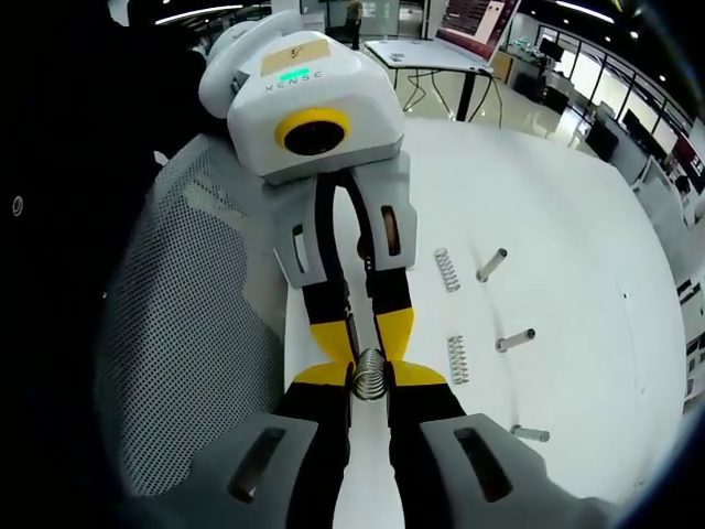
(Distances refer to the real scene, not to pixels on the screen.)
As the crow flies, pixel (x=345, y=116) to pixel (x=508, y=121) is 346.5 cm.
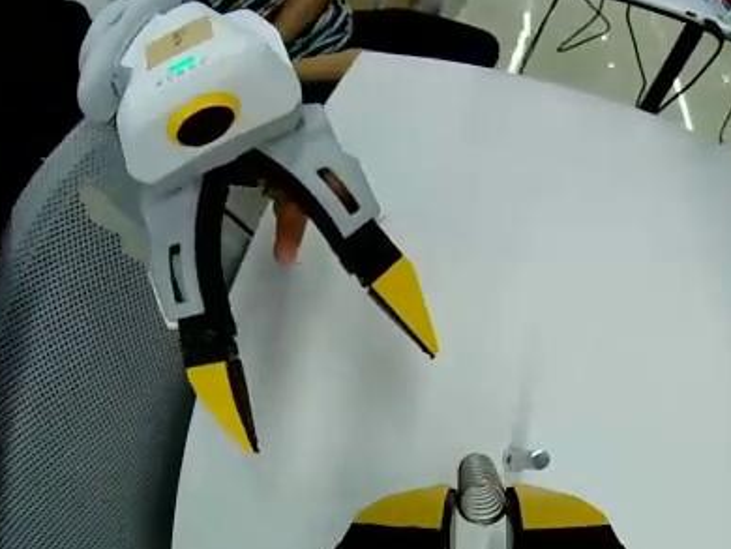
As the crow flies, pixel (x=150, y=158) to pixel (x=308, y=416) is 19.3 cm.
